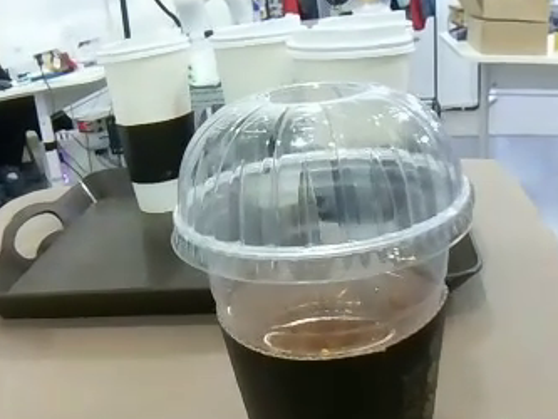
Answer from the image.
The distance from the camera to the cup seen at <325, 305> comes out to 15.7cm.
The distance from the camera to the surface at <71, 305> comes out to 42.0cm.
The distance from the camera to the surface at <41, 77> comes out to 218.7cm.
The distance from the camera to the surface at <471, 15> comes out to 155.5cm.
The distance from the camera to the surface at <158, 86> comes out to 54.3cm.
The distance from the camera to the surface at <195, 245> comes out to 16.3cm.
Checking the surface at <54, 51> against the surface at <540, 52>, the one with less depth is the surface at <540, 52>.
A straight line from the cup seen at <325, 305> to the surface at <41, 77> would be 229.6cm long.
